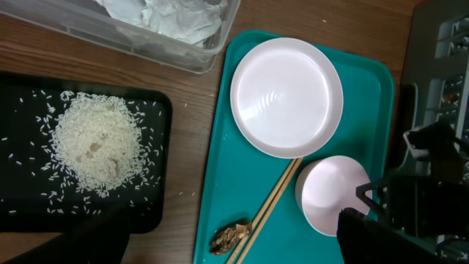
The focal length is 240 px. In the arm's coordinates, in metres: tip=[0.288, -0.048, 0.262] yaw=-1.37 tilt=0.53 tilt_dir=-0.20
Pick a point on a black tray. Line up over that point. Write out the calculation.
Black tray: at (23, 186)
Going straight down, the gripper lands at: (194, 159)
Offset right in the image ≈ -0.221 m
Offset up in the image ≈ -0.034 m
Image right, in the arm's axes = (cos(yaw), sin(yaw)) = (cos(-1.37), sin(-1.37)) = (0.199, -0.980)
Image up, in the arm's axes = (-sin(yaw), cos(yaw)) = (0.980, 0.199)
Move = offset right × image right + offset up × image up = -0.221 × (0.199, -0.980) + (-0.034) × (0.980, 0.199) = (-0.077, 0.210) m
Target = tip + move = (0.288, -0.048) + (-0.077, 0.210) = (0.211, 0.162) m
Length of the move = √((-0.077)² + 0.210²) = 0.224 m
Lined up already (within 0.02 m)? 0.224 ≥ 0.02, so no
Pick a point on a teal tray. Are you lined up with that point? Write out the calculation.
Teal tray: at (245, 171)
Going straight down, the gripper lands at: (194, 159)
Offset right in the image ≈ 0.078 m
Offset up in the image ≈ -0.021 m
Image right, in the arm's axes = (cos(yaw), sin(yaw)) = (cos(-1.37), sin(-1.37)) = (0.199, -0.980)
Image up, in the arm's axes = (-sin(yaw), cos(yaw)) = (0.980, 0.199)
Move = offset right × image right + offset up × image up = 0.078 × (0.199, -0.980) + (-0.021) × (0.980, 0.199) = (-0.005, -0.081) m
Target = tip + move = (0.288, -0.048) + (-0.005, -0.081) = (0.283, -0.129) m
Length of the move = √((-0.005)² + (-0.081)²) = 0.081 m
Lined up (within 0.02 m)? 0.081 ≥ 0.02, so no
